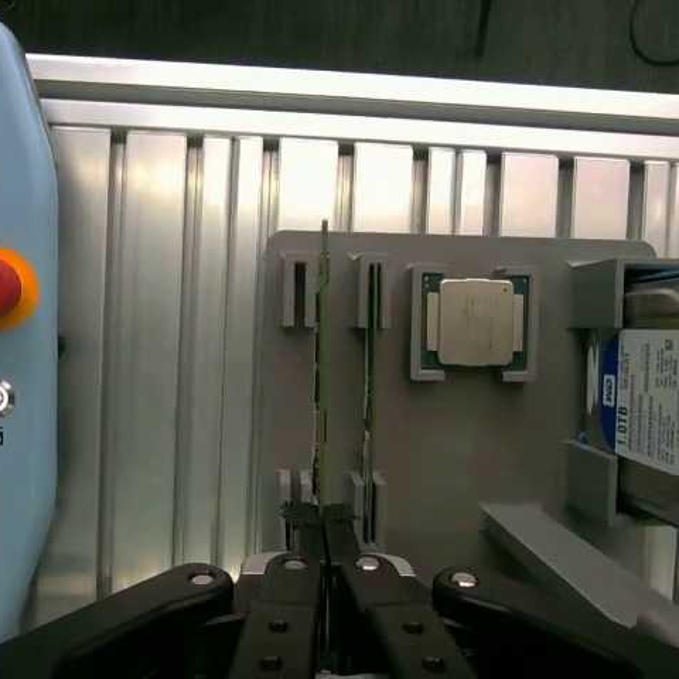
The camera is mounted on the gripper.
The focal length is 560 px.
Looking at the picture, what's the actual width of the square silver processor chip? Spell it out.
Four centimetres
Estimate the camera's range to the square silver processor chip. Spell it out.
Twenty-eight centimetres
